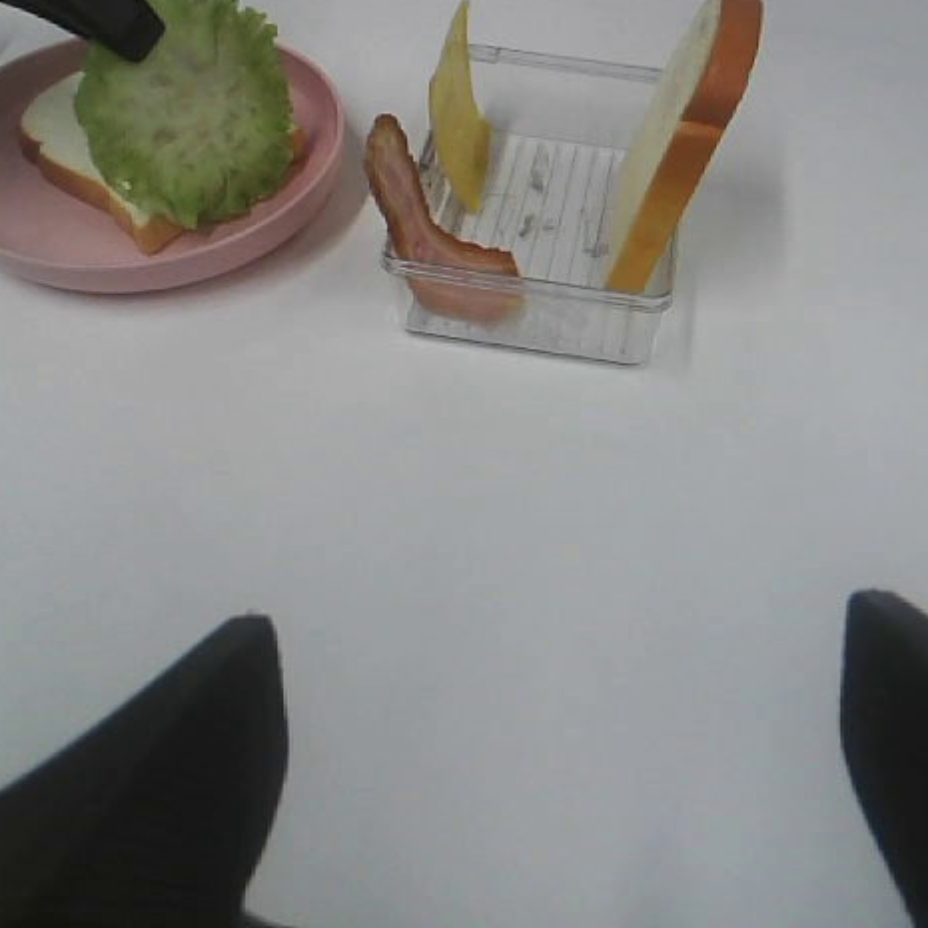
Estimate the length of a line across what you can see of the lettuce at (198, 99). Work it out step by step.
Physical span ≈ 10.1 cm
Opposite edges: (81, 127), (285, 79)
Span in the image = √((285 − 81)² + (127 − 79)²) = 210 px
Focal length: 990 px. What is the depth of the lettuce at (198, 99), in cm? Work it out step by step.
Depth = focal length × physical span / span in the image = 990 × 10.1 / 210 = 47.6 cm
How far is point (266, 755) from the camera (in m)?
0.111
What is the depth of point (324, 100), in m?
0.555
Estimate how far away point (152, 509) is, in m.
0.409
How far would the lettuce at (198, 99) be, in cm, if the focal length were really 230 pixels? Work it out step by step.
Depth = focal length × physical span / span in the image = 230 × 10.1 / 210 = 11.1 cm
